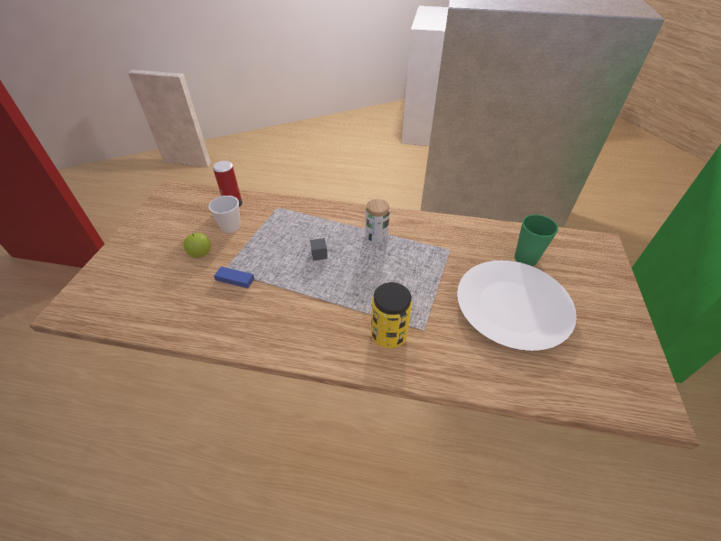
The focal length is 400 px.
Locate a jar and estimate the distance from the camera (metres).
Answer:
(390,315), 0.752 metres

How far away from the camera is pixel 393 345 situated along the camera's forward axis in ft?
2.696

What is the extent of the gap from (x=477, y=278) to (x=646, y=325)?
1.229 ft

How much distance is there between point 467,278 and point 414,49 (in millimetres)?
2125

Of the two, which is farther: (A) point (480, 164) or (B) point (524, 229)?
(A) point (480, 164)

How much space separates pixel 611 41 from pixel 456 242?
3.740ft

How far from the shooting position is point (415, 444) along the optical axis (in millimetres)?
1487

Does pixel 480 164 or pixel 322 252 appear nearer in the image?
pixel 322 252

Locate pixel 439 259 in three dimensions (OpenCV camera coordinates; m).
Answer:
(0.202, -0.029, 1.015)

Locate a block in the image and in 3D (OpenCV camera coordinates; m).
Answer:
[318, 249], at (-0.104, -0.053, 0.985)

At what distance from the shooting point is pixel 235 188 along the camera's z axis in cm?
111.7

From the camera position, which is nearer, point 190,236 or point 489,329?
point 489,329

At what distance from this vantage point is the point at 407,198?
2.533m

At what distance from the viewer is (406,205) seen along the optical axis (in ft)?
8.162

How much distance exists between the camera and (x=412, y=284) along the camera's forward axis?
95.6cm

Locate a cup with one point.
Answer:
(229, 218)

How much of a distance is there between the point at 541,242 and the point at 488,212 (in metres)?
1.280

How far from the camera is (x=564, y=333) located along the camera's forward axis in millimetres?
840

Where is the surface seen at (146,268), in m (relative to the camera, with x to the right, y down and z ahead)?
(-0.538, -0.006, 0.996)

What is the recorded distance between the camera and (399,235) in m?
1.081
